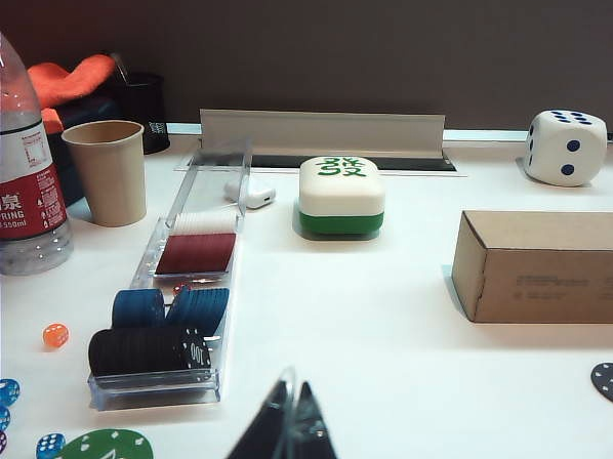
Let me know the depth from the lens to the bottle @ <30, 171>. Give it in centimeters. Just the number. 37.4
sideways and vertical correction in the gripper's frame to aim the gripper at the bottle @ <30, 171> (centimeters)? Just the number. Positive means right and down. [-23.9, 7.2]
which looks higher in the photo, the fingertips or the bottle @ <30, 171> the bottle @ <30, 171>
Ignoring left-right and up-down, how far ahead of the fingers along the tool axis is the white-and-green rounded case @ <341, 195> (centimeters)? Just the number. 33.6
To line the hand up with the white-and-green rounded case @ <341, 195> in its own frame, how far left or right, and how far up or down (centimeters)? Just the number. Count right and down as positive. [1.1, 12.1]
